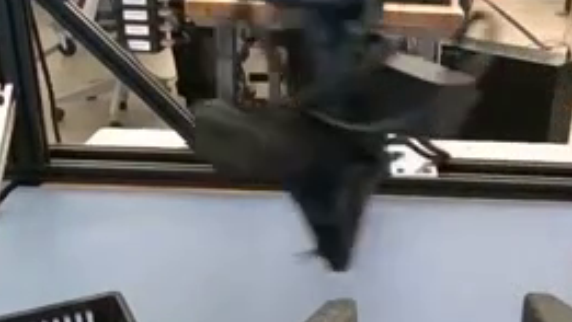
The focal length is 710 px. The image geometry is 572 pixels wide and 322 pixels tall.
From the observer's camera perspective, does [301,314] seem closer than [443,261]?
Yes

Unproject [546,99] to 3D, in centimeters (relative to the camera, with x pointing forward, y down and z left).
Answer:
(259.4, -23.1, -97.9)

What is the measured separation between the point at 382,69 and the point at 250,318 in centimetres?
25.3

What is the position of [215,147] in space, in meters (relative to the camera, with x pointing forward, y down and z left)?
(0.381, -0.006, 0.035)

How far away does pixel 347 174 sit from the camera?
0.385 m

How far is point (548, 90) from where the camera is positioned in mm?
2577

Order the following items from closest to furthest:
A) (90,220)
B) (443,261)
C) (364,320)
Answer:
(364,320), (443,261), (90,220)

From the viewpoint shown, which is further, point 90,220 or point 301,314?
point 90,220

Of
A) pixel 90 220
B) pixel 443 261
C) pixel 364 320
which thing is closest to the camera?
pixel 364 320

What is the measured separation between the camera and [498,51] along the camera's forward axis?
2.610m

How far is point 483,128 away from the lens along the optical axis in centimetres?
271.2

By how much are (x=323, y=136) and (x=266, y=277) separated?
0.273m

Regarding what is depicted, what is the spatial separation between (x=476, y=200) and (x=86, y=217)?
0.401 meters

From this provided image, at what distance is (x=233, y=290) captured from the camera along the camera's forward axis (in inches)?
23.18

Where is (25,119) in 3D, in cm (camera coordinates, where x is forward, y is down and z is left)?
(78.0, -4.1, 26.7)

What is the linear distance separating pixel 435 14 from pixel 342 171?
5.411 feet

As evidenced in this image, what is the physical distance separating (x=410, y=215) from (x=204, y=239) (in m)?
0.208

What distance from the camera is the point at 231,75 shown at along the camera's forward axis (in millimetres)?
2196

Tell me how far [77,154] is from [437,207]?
413mm

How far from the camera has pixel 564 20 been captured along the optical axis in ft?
16.869

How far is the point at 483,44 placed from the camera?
2.728 meters

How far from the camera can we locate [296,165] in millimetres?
357
